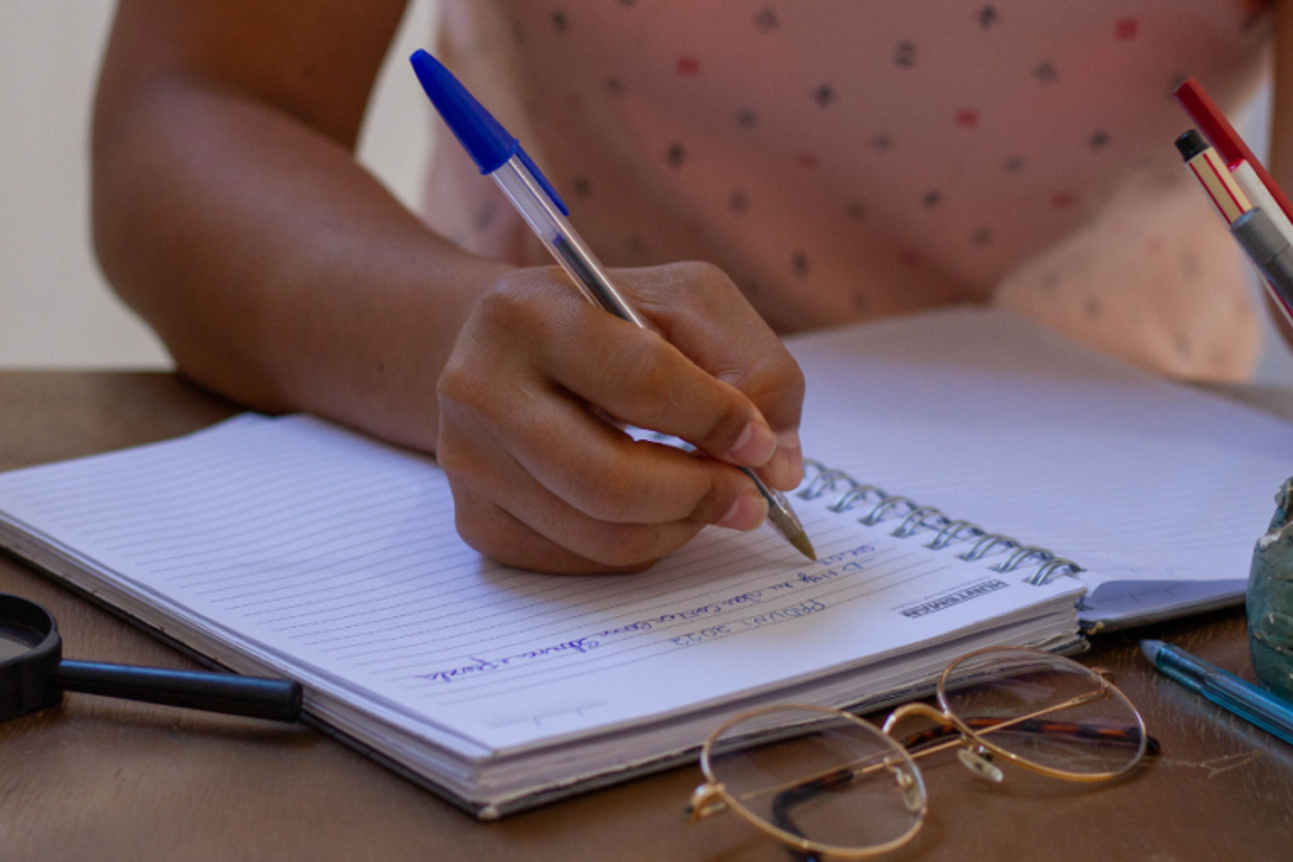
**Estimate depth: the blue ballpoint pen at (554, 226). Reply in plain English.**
The blue ballpoint pen at (554, 226) is at a depth of 0.370 meters.

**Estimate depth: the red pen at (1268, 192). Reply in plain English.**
The red pen at (1268, 192) is at a depth of 0.343 meters.

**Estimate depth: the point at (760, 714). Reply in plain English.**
The point at (760, 714) is at a depth of 0.320 meters.

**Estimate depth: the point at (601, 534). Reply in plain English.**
The point at (601, 534) is at a depth of 0.367 meters.

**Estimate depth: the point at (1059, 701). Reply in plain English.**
The point at (1059, 701) is at a depth of 0.343 meters.

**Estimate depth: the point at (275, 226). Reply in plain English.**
The point at (275, 226) is at a depth of 0.524 meters.

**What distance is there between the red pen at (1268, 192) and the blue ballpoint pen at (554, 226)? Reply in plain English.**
The direct distance between the red pen at (1268, 192) and the blue ballpoint pen at (554, 226) works out to 0.156 meters.

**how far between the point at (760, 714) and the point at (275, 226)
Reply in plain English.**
The segment joining the point at (760, 714) and the point at (275, 226) has a length of 0.280 meters.

